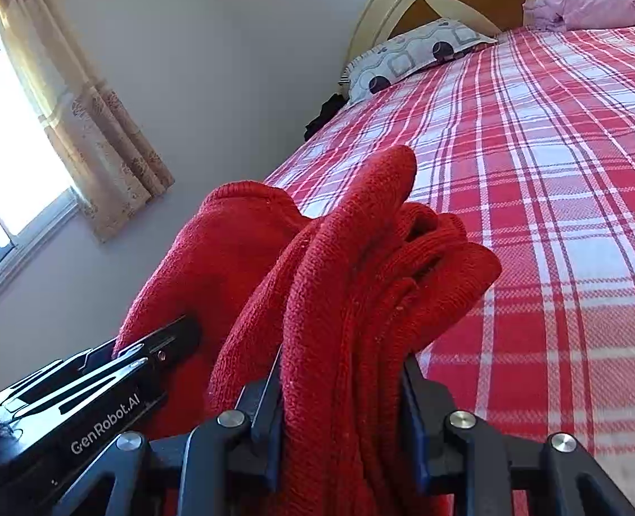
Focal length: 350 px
Depth reading at the point at (474, 348)?
=> around 191 mm
Depth reading at the point at (353, 398)?
=> around 91 mm
Depth reading at the point at (423, 31)?
=> around 1041 mm
